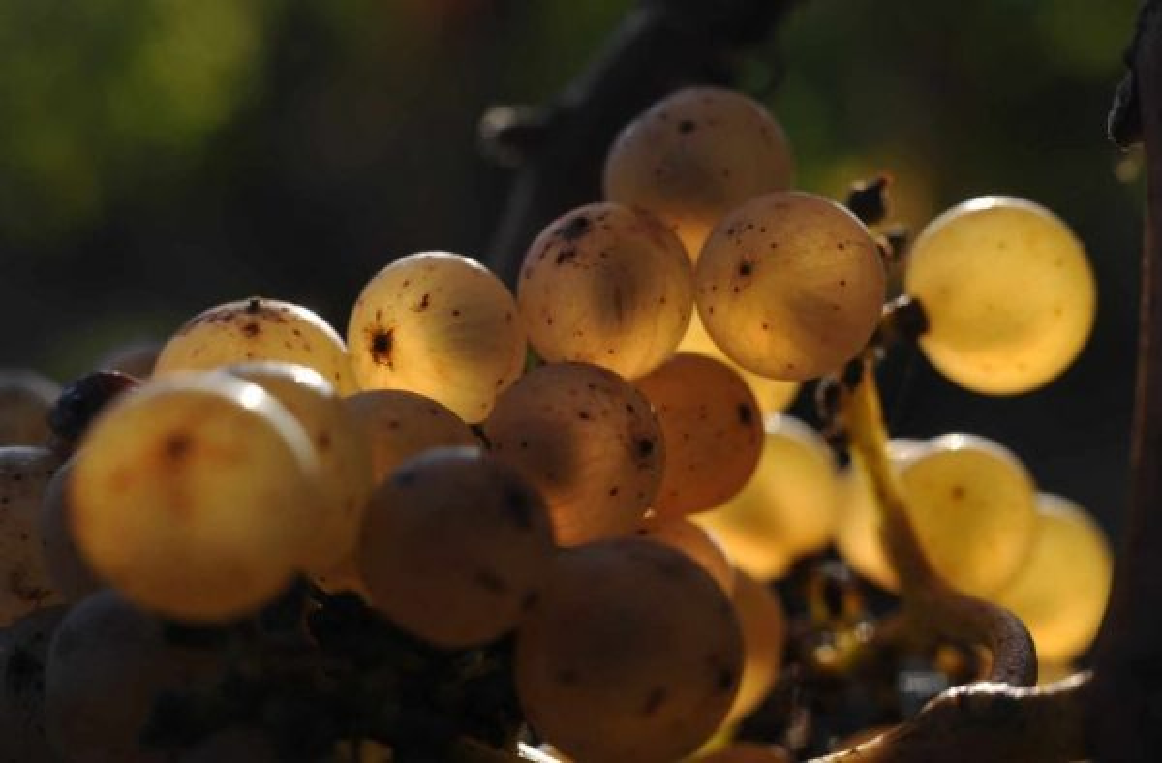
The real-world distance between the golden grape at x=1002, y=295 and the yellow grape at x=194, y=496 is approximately 8.5cm.
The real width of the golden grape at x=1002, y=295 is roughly 1.4cm.
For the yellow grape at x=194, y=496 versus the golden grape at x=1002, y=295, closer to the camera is the yellow grape.
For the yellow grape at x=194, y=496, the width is 1.4cm.
